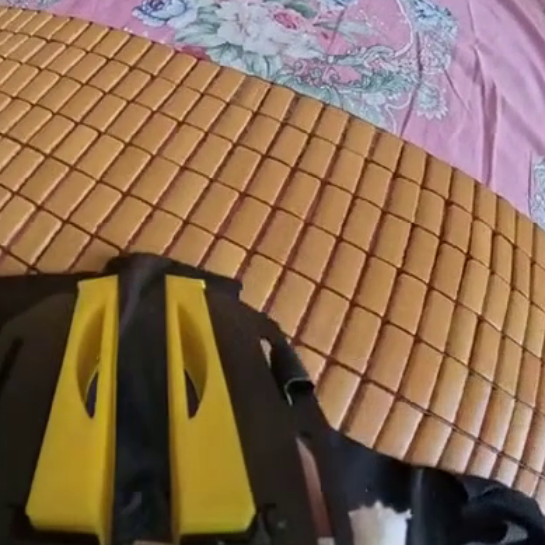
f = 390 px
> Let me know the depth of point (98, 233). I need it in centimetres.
28.5 centimetres
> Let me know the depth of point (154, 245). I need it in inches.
11.6 inches
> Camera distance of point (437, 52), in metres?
0.494 metres
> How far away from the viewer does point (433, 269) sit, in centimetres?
35.0 centimetres
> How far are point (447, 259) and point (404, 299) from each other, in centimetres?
6.7 centimetres
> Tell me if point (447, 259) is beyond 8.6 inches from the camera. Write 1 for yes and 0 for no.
1
